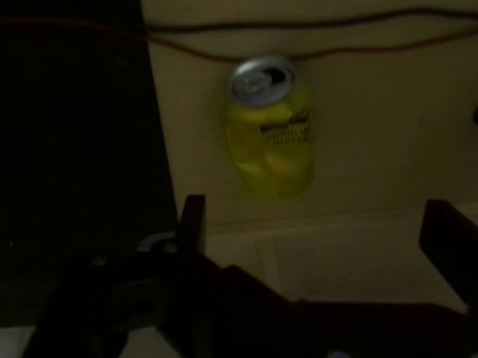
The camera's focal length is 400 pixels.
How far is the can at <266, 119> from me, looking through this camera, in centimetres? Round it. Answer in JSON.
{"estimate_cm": 29}
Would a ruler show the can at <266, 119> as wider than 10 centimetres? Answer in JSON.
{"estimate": false}
